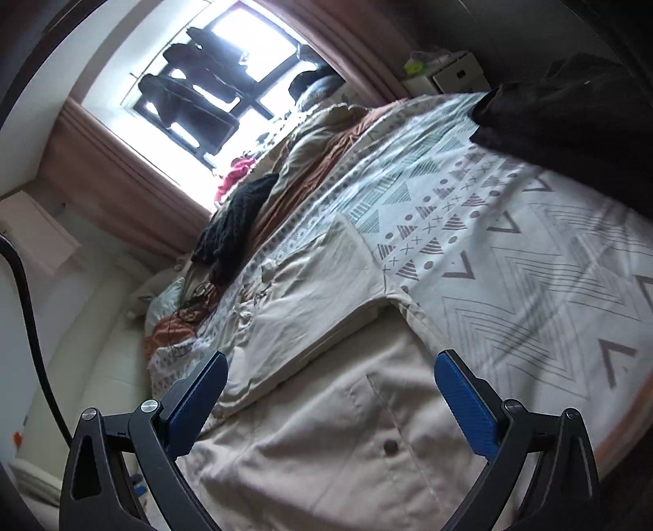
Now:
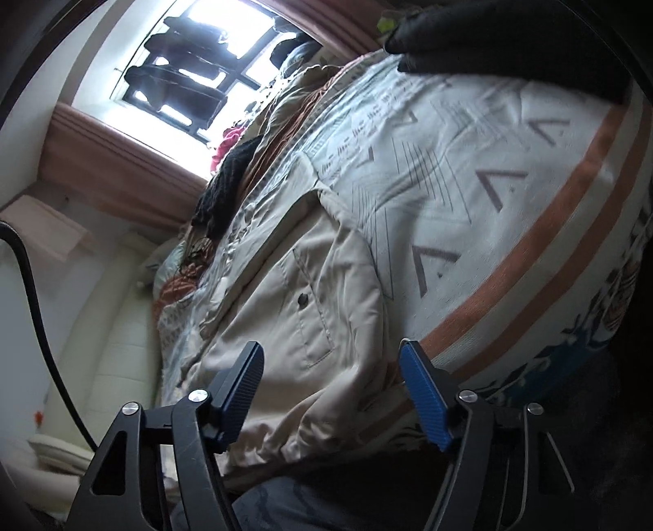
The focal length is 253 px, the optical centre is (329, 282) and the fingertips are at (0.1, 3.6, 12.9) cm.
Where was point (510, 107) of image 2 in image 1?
[622, 251]
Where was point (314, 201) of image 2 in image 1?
[387, 308]
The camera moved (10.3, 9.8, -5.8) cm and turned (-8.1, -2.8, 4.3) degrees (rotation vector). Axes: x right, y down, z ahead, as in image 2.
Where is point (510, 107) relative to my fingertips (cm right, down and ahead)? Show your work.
Match in image 1: (622, 251)
Lens distortion: too large to triangulate
Depth ≈ 14.2 cm
Right of the camera ≈ 16.5 cm
Down from the camera ≈ -15.9 cm
From the fingertips = (right, down, depth) − fingertips = (16.5, -15.9, 14.2) − (0.1, 3.6, 12.9) = (16.4, -19.5, 1.3) cm
Is that point where the fingertips would close? no
